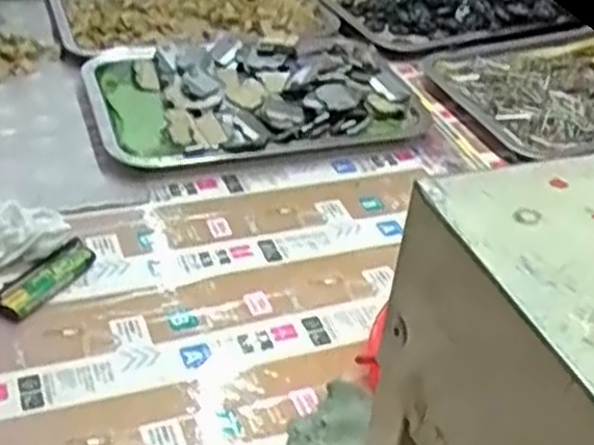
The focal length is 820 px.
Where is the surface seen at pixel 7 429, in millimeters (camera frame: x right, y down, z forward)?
(-170, 122, 482)

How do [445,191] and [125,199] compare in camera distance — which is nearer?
[445,191]

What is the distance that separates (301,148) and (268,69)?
0.117 metres

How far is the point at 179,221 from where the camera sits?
0.655 m

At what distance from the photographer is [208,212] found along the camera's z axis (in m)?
0.678

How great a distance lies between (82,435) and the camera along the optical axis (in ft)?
1.584

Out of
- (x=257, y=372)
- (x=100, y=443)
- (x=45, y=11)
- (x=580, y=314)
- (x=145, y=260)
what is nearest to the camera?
(x=580, y=314)

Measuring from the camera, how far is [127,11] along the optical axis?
943 mm

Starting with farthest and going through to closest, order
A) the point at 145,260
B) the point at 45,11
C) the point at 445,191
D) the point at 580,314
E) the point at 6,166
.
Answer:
the point at 45,11
the point at 6,166
the point at 145,260
the point at 445,191
the point at 580,314

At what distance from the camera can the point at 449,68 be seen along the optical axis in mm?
880

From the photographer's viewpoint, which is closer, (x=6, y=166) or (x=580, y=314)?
(x=580, y=314)

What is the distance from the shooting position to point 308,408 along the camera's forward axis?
1.700 ft

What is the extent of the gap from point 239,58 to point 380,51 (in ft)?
0.535

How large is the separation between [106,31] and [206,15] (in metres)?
0.121

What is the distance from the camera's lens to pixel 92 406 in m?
0.504

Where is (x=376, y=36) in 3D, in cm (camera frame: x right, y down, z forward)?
(9.0, -21.1, 93.9)

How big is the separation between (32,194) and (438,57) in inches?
18.47

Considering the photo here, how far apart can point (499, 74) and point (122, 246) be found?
459 mm

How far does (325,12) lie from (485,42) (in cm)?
18.7

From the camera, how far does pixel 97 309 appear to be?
1.882ft

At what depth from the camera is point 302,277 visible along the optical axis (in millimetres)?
619

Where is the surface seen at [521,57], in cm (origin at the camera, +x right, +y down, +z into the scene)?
(24.9, -18.3, 91.7)

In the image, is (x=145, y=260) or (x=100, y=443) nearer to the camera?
(x=100, y=443)
